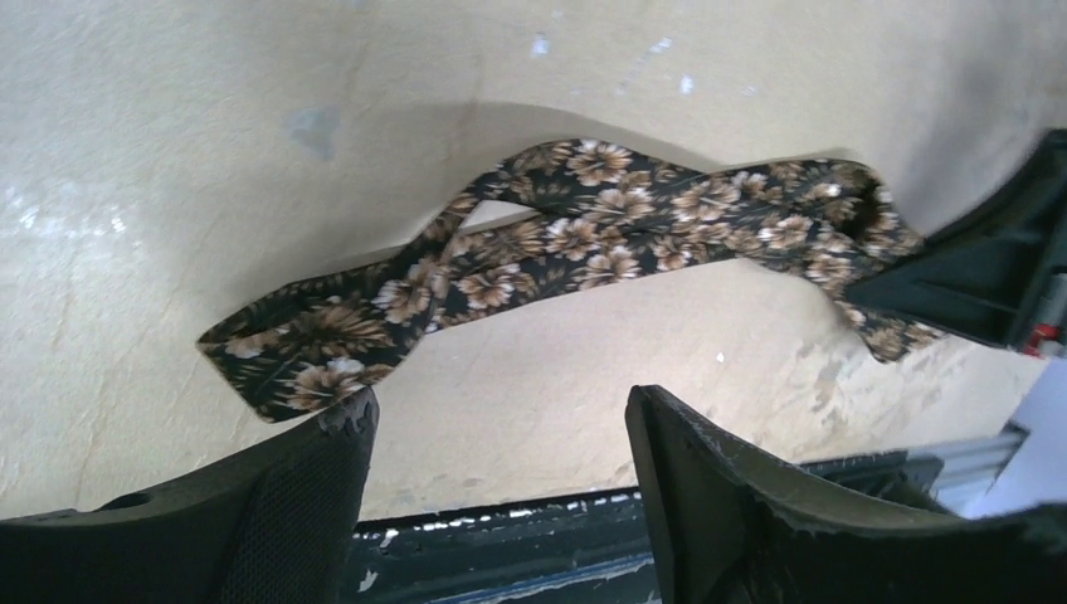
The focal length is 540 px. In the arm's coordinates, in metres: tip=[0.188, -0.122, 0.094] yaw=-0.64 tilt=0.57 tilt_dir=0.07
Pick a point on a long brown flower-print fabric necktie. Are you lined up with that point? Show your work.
Long brown flower-print fabric necktie: at (642, 217)
Spot straight below the gripper: (427, 280)
Offset right in the picture ≈ 0.093 m
Offset up in the picture ≈ 0.018 m
Picture right, in the arm's axes = (cos(yaw), sin(yaw)) = (cos(-0.64), sin(-0.64)) = (0.802, -0.597)
Picture up, in the arm's axes = (-sin(yaw), cos(yaw)) = (0.597, 0.802)
Move = offset right × picture right + offset up × picture up = 0.093 × (0.802, -0.597) + 0.018 × (0.597, 0.802) = (0.085, -0.041) m
New position = tip + move = (0.188, -0.122) + (0.085, -0.041) = (0.273, -0.163) m
Distance to move = √(0.085² + (-0.041)²) = 0.094 m
Lined up (within 0.02 m)? 0.094 ≥ 0.02, so no
